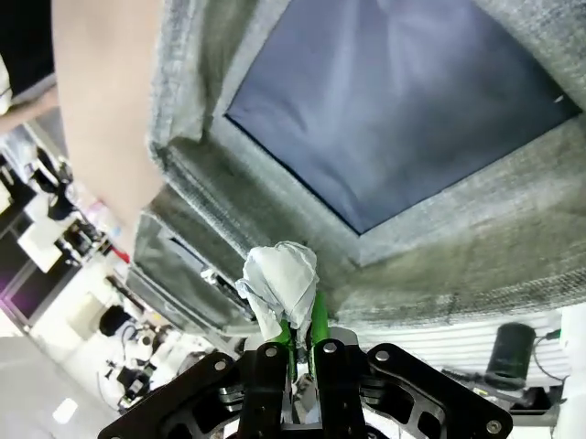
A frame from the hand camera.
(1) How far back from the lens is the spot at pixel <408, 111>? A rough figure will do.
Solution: About 19 cm.
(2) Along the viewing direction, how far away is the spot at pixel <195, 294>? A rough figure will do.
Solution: Somewhere near 59 cm.
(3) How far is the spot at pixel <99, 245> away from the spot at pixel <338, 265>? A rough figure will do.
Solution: Just about 483 cm.
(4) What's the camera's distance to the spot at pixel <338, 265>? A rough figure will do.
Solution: 31 cm.
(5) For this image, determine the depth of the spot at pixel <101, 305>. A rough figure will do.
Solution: I'd say 492 cm.
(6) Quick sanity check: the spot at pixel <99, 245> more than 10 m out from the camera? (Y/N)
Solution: N
